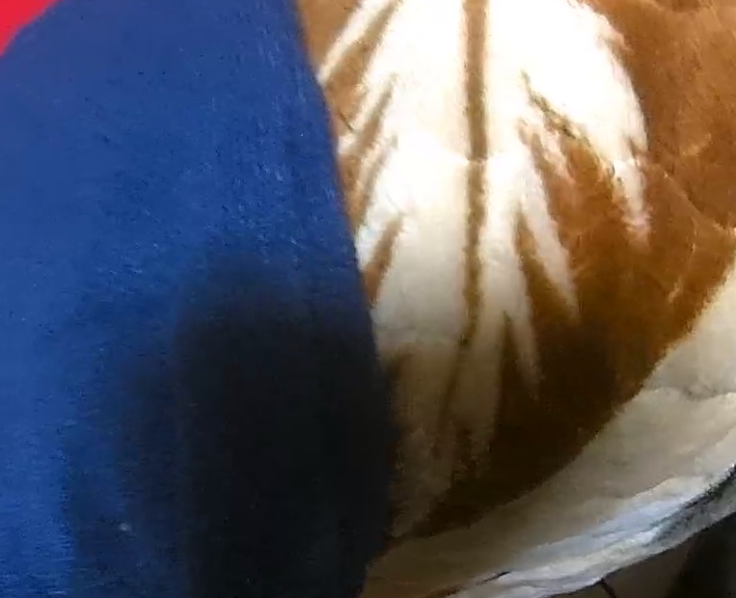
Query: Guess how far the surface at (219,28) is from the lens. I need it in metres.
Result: 0.094 metres
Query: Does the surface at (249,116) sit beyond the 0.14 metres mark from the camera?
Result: nope
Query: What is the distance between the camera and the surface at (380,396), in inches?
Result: 3.3 inches
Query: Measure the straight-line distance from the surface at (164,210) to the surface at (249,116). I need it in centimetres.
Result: 2.0 centimetres
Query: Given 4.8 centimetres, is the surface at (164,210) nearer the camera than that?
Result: nope
